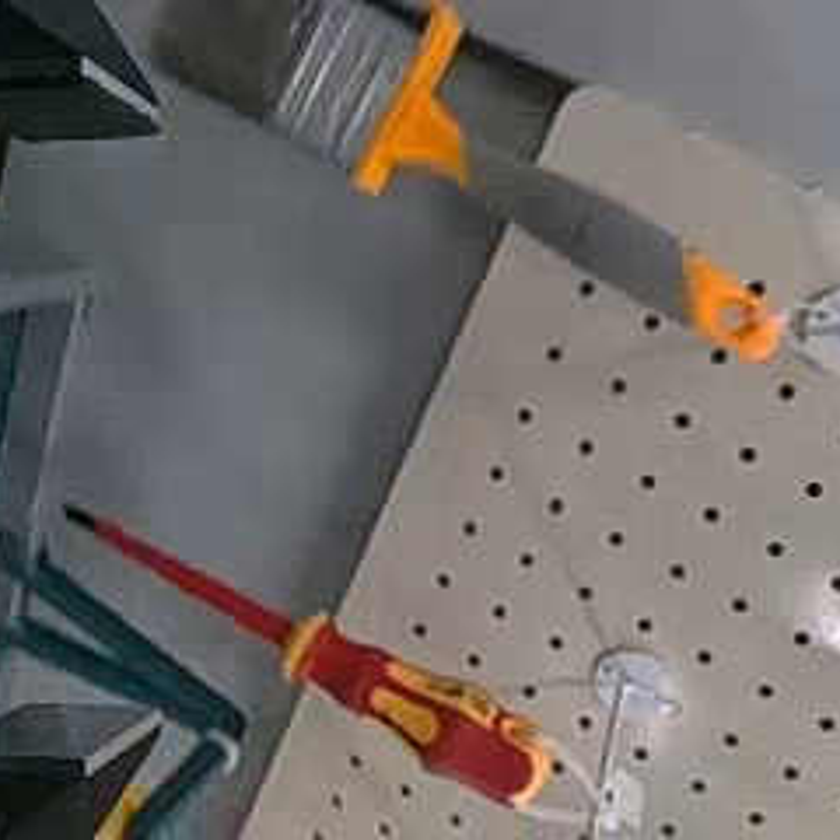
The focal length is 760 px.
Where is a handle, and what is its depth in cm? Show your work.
Location: (572, 218)
Endpoints: (466, 158), (779, 336)
Apparent size = √((779 − 466)² + (336 − 158)²) = 360 px
True size ≈ 11.0 cm
Distance = focal length × true size / apparent size = 760 × 11.0 / 360 = 23.2 cm
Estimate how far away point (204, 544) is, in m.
0.40
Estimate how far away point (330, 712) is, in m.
0.38
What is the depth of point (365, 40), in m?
0.23
